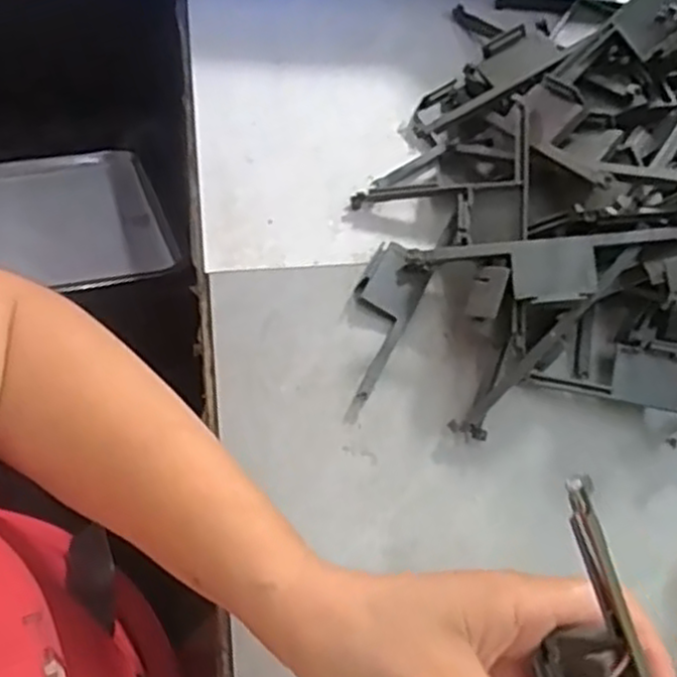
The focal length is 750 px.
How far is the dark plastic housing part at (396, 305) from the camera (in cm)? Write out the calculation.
Opposite edges: (426, 266), (345, 419)
Real span ~ 9.5 cm
Span in pixels = sqrt((426 - 345)**2 + (419 - 266)**2) = 173 px
Depth = focal length * real span / span in pixels = 750 * 9.5 / 173 = 41.2 cm
